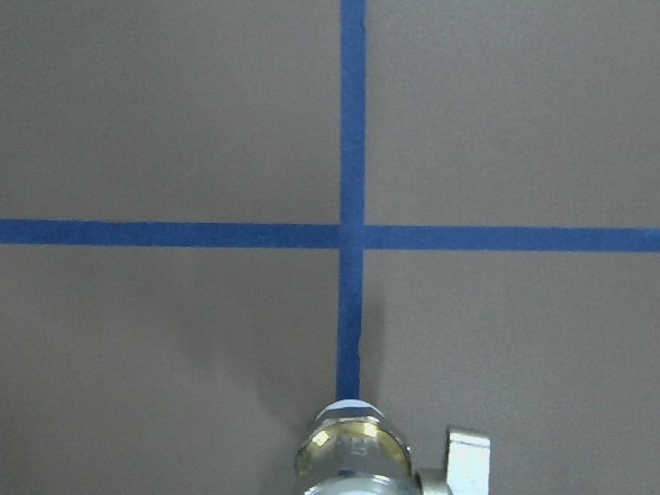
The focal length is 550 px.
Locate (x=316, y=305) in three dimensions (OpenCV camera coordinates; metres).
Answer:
(-0.005, 0.024, 0.227)

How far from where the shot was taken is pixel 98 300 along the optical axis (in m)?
0.23

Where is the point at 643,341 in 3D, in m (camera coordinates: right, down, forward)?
(0.132, 0.040, 0.223)

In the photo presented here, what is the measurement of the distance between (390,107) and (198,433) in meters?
0.16

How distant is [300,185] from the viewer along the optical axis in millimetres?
223

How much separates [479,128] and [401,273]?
67 millimetres

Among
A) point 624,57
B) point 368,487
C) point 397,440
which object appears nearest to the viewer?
point 368,487

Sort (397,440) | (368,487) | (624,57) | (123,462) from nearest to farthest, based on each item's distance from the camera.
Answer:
(368,487), (397,440), (624,57), (123,462)

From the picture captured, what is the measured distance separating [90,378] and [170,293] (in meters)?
0.05

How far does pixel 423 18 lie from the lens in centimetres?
21.6

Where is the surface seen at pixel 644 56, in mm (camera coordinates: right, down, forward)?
(127, -77, 213)

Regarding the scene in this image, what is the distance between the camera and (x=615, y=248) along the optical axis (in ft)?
0.72

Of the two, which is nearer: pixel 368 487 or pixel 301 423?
pixel 368 487

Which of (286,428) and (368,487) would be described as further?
(286,428)

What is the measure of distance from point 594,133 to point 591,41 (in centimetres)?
3.7

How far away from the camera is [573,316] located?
0.22 metres

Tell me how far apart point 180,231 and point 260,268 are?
0.04 meters

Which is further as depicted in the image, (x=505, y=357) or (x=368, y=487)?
(x=505, y=357)

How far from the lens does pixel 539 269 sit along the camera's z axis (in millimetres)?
222

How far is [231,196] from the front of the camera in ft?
0.74

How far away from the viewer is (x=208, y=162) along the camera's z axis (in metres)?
0.22

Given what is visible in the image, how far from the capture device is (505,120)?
21.8 centimetres
